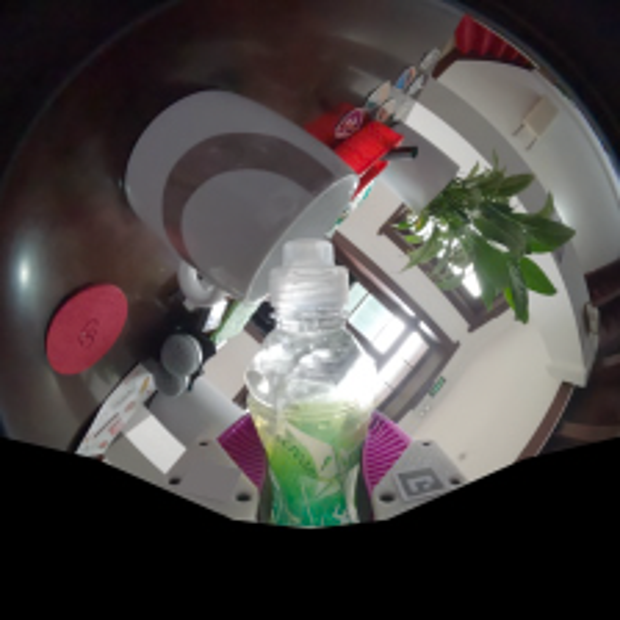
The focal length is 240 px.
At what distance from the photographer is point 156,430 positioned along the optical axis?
890 mm

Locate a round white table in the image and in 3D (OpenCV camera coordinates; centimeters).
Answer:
[236, 167], at (-2.6, -4.9, 7.0)

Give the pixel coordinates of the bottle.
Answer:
(303, 388)

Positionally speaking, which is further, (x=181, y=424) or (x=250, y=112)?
(x=181, y=424)

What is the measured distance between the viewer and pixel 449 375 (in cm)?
330.8

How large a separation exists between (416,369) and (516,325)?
71.61 inches

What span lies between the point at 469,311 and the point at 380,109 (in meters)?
3.718

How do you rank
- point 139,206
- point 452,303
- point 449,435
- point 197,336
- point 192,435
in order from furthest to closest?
point 452,303 → point 449,435 → point 192,435 → point 197,336 → point 139,206

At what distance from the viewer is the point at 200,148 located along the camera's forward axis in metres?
0.068

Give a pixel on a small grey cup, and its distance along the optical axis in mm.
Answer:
(178,355), 245 mm

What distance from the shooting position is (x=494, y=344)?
113.03 inches

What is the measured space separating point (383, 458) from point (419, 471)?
0.059 ft

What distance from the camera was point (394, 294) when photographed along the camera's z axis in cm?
335.9

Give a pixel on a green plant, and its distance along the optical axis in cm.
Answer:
(494, 231), 33.1 cm

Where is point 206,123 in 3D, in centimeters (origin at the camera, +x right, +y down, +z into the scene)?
(-4.1, -7.3, 6.6)

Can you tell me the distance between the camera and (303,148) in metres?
0.077

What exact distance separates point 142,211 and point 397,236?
3.409m

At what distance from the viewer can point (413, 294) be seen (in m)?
3.306

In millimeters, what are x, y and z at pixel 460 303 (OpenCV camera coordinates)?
(2253, -84, 3152)

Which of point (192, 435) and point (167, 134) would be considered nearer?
point (167, 134)

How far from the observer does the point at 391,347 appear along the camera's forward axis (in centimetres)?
362.2
